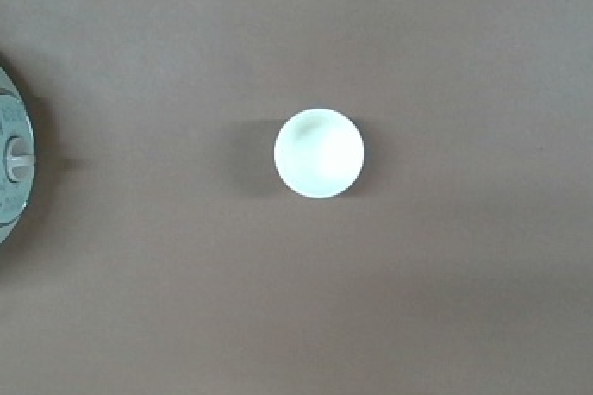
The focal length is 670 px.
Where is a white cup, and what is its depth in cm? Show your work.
Pixel: (318, 147)
Edges: (274, 153), (362, 153)
Size in pixels = 362 - 274 = 88 px
True size: about 7.7 cm
Depth = focal length * true size / size in pixels = 670 * 7.7 / 88 = 58.6 cm
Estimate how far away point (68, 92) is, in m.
0.658
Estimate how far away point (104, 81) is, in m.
0.656
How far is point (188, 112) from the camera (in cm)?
65.8
